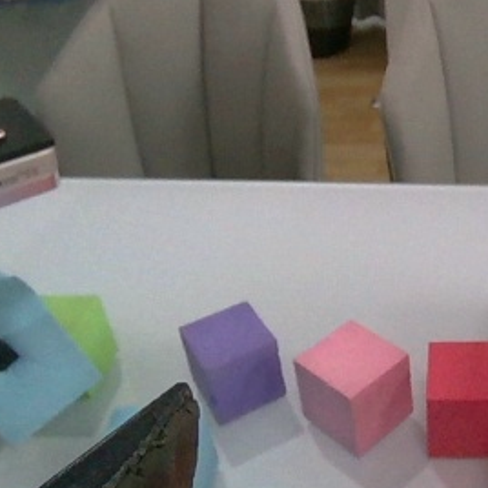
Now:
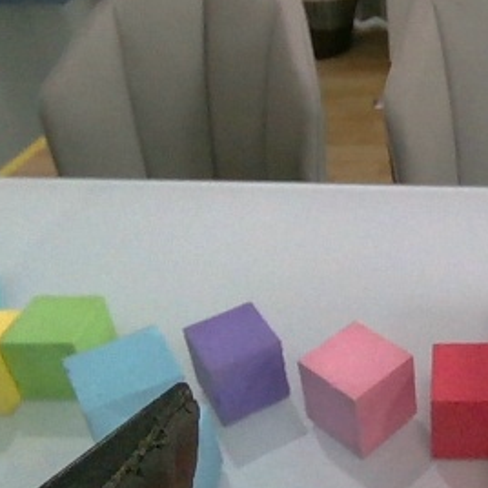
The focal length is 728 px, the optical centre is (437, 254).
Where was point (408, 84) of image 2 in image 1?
[405, 83]
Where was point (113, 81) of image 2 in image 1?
[110, 80]
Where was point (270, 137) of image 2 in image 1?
[267, 136]
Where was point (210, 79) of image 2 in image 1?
[207, 78]
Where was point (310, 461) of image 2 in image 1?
[306, 460]
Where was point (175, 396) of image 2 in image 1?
on the gripper
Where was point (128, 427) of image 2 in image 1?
on the gripper
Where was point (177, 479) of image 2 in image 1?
on the gripper
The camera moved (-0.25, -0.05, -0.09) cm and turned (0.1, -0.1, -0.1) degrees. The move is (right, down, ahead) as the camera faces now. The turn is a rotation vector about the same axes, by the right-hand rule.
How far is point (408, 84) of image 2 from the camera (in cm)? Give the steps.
Same point in image 1: (405, 83)
Lens distortion: small
Without the rotation = (405, 83) rotated by (-0.1, 0.1, 0.1) degrees = (407, 84)
Parallax in x = 407 - 408 = -1 px, too small to triangulate
Depth ~ 98.6 cm
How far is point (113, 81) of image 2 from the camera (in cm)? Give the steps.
Same point in image 1: (110, 80)
Lens distortion: small
Without the rotation = (110, 80) rotated by (-0.1, 0.1, 0.1) degrees = (112, 81)
Parallax in x = 112 - 113 = -1 px, too small to triangulate
Depth ~ 116.9 cm
